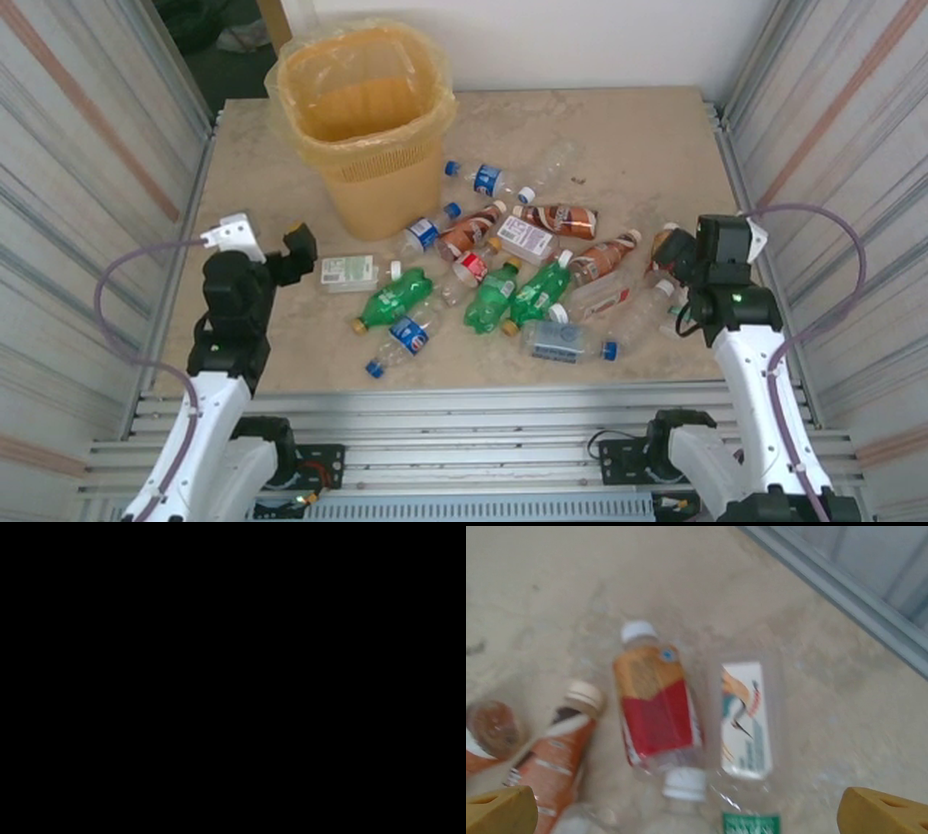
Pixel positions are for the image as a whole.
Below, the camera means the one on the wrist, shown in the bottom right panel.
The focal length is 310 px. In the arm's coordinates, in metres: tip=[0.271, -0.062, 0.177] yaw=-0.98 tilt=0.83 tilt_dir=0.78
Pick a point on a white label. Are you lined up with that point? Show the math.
White label: pixel (749, 717)
Where the gripper would land, going straight down: (728, 801)
Error right in the image ≈ 0.020 m
Error up in the image ≈ 0.053 m
Image right, in the arm's axes = (cos(yaw), sin(yaw)) = (cos(-0.98), sin(-0.98)) = (0.557, -0.830)
Image up, in the arm's axes = (-sin(yaw), cos(yaw)) = (0.830, 0.557)
Move = error right × image right + error up × image up = 0.020 × (0.557, -0.830) + 0.053 × (0.830, 0.557) = (0.055, 0.013) m
Target = tip + move = (0.271, -0.062) + (0.055, 0.013) = (0.326, -0.049) m
Length of the move = √(0.055² + 0.013²) = 0.057 m
Lined up (within 0.02 m)? 0.057 ≥ 0.02, so no
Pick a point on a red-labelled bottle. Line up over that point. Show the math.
Red-labelled bottle: pixel (657, 717)
Where the gripper would land, going straight down: (728, 801)
Error right in the image ≈ -0.044 m
Error up in the image ≈ 0.058 m
Image right, in the arm's axes = (cos(yaw), sin(yaw)) = (cos(-0.98), sin(-0.98)) = (0.557, -0.830)
Image up, in the arm's axes = (-sin(yaw), cos(yaw)) = (0.830, 0.557)
Move = error right × image right + error up × image up = -0.044 × (0.557, -0.830) + 0.058 × (0.830, 0.557) = (0.024, 0.069) m
Target = tip + move = (0.271, -0.062) + (0.024, 0.069) = (0.295, 0.007) m
Length of the move = √(0.024² + 0.069²) = 0.073 m
Lined up already (within 0.02 m)? 0.073 ≥ 0.02, so no
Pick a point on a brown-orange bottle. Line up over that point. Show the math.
Brown-orange bottle: pixel (556, 751)
Where the gripper would land, going straight down: (728, 801)
Error right in the image ≈ -0.132 m
Error up in the image ≈ 0.037 m
Image right, in the arm's axes = (cos(yaw), sin(yaw)) = (cos(-0.98), sin(-0.98)) = (0.557, -0.830)
Image up, in the arm's axes = (-sin(yaw), cos(yaw)) = (0.830, 0.557)
Move = error right × image right + error up × image up = -0.132 × (0.557, -0.830) + 0.037 × (0.830, 0.557) = (-0.043, 0.130) m
Target = tip + move = (0.271, -0.062) + (-0.043, 0.130) = (0.228, 0.068) m
Length of the move = √((-0.043)² + 0.130²) = 0.137 m
Lined up already (within 0.02 m)? 0.137 ≥ 0.02, so no
